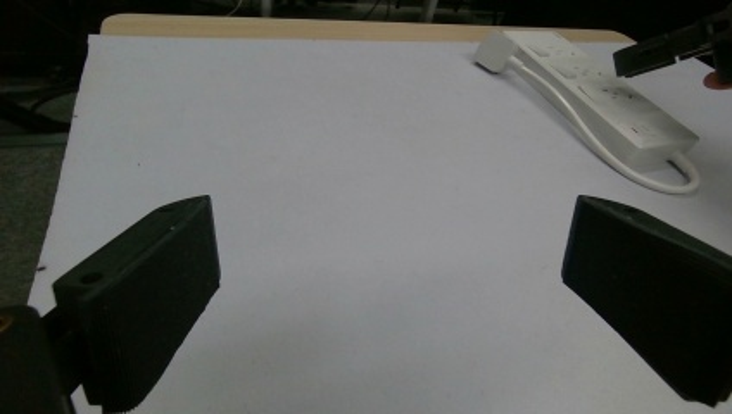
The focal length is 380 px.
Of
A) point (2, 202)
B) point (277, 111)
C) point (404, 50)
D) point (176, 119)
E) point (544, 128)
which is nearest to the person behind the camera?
point (176, 119)

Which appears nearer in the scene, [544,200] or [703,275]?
[703,275]

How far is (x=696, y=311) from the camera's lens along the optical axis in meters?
0.067

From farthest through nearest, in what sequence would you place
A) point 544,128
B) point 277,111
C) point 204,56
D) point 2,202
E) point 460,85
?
point 2,202 → point 460,85 → point 544,128 → point 204,56 → point 277,111

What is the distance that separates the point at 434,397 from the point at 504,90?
32.0 centimetres

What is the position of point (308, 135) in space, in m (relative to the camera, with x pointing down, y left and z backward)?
(-0.054, 0.043, -0.279)

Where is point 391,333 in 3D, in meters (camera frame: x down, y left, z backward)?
(0.063, -0.012, -0.188)

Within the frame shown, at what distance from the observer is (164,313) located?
0.070 meters

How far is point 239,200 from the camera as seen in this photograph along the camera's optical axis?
0.226 meters

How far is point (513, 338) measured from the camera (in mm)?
198

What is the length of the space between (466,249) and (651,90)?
0.402 metres

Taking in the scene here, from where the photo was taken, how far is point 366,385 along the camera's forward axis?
0.554 ft

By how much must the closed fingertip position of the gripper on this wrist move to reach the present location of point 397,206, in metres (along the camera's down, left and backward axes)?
(-0.008, -0.011, -0.134)

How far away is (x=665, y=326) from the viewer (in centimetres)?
7.3

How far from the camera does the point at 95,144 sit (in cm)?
23.4

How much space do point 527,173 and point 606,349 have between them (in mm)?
141

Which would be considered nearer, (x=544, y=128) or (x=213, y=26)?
(x=544, y=128)

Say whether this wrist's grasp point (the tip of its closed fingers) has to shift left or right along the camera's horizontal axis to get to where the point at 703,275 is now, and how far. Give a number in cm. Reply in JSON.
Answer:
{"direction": "right", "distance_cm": 5.0}

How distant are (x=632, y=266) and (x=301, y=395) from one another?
13.7cm

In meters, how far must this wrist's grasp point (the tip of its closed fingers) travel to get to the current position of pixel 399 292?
0.099

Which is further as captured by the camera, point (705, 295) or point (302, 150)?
point (302, 150)

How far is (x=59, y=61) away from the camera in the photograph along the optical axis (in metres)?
1.274

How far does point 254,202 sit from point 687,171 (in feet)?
1.219

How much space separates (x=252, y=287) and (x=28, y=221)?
1108 millimetres

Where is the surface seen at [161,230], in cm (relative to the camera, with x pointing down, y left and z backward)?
(0.5, 4.0, -7.4)

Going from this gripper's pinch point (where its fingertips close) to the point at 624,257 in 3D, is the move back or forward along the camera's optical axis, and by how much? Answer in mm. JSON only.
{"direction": "back", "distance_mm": 32}

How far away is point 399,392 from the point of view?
170 mm
